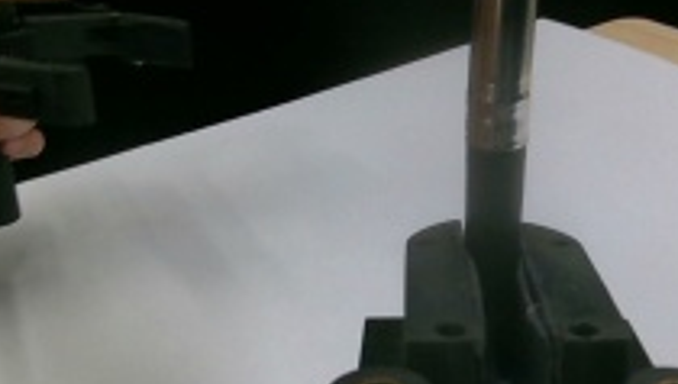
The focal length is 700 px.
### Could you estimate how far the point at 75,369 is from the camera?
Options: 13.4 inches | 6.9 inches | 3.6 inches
13.4 inches

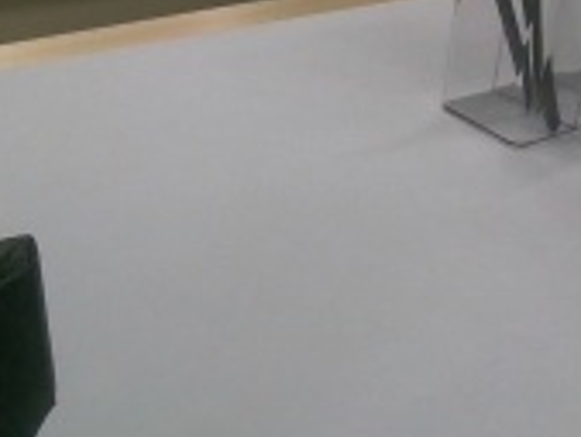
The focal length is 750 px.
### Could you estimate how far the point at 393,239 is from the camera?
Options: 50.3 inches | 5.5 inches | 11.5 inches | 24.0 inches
11.5 inches

